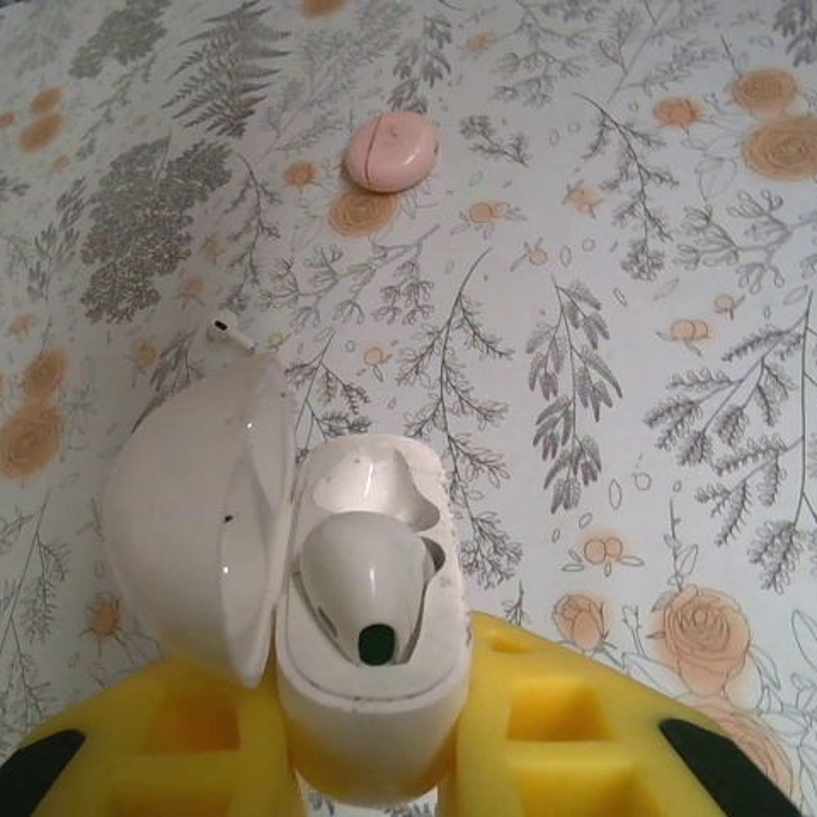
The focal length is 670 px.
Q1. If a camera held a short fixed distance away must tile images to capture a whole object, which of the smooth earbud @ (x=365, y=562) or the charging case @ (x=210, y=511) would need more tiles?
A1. The charging case.

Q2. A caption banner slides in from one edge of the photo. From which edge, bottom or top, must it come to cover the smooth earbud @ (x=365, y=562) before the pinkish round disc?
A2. Bottom.

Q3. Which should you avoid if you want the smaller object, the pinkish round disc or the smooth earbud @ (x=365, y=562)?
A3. The pinkish round disc.

